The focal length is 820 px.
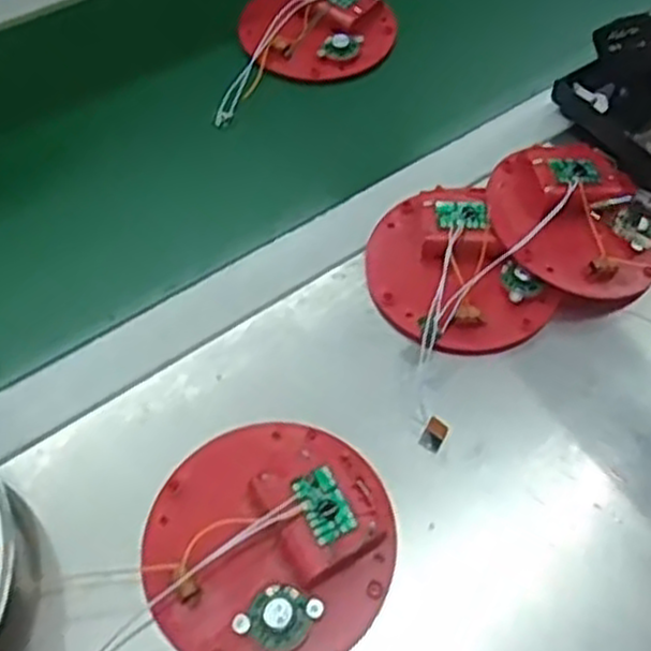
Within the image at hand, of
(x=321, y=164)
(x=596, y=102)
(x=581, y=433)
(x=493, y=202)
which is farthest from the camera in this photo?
(x=321, y=164)

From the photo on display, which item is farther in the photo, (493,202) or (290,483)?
(493,202)

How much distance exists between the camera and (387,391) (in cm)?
47.8

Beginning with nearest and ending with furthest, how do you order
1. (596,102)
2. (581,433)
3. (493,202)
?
(581,433) → (493,202) → (596,102)

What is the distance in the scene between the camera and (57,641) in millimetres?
431

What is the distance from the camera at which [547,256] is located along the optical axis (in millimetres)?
494

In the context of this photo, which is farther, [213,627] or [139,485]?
[139,485]

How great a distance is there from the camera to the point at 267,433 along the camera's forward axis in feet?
1.49

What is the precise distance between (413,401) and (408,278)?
8.0cm

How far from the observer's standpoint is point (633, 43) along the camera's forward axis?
0.52 m

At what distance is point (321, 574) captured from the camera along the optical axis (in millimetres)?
408

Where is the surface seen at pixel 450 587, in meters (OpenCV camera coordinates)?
(0.063, 0.130, 0.423)

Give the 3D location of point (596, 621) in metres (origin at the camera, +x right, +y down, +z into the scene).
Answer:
(0.134, 0.144, 0.411)

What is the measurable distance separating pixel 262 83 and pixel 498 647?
43.1cm

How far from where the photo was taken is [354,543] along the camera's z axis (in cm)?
40.9

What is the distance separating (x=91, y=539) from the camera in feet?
1.47

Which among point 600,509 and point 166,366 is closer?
point 600,509

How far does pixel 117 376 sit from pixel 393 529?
0.589 ft

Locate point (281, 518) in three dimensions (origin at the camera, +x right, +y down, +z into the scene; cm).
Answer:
(-2.1, 9.3, 41.6)

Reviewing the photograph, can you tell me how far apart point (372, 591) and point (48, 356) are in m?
0.35

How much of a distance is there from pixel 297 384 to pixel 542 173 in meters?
0.20

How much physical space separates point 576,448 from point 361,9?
0.39 metres

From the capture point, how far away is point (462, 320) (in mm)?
481
